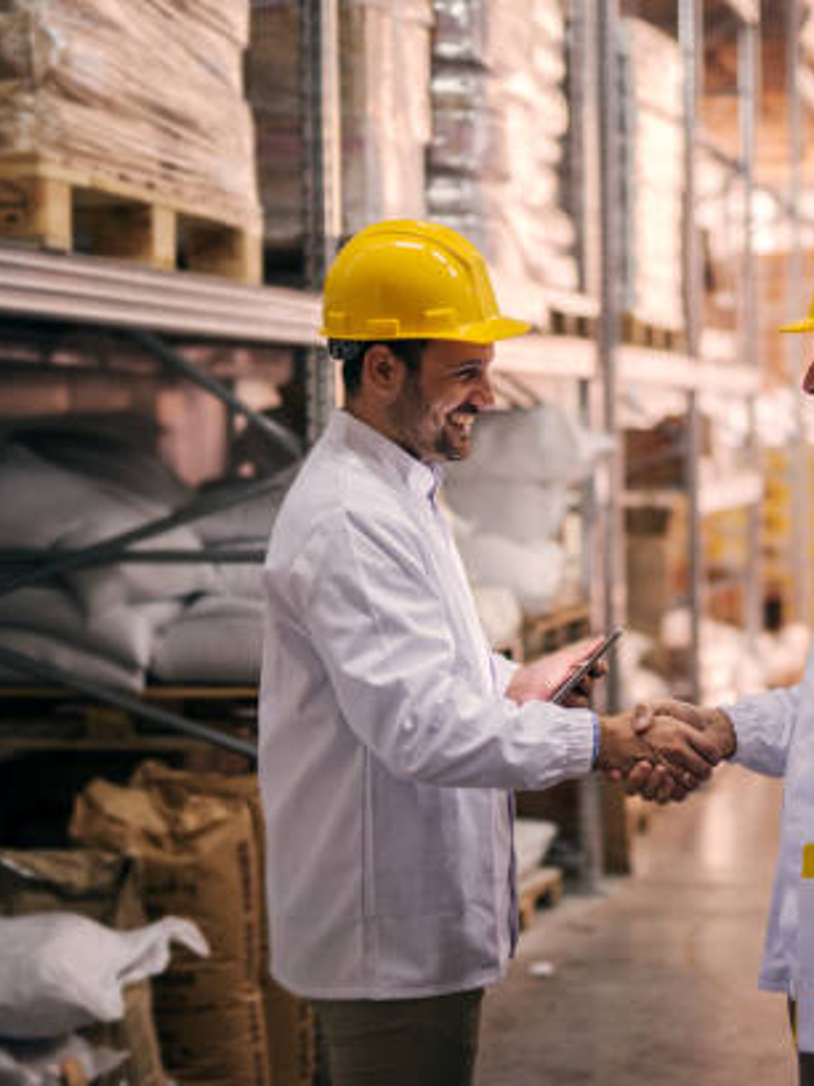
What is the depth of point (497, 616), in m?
5.900
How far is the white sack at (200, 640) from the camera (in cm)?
459.8
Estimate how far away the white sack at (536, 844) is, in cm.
630.5
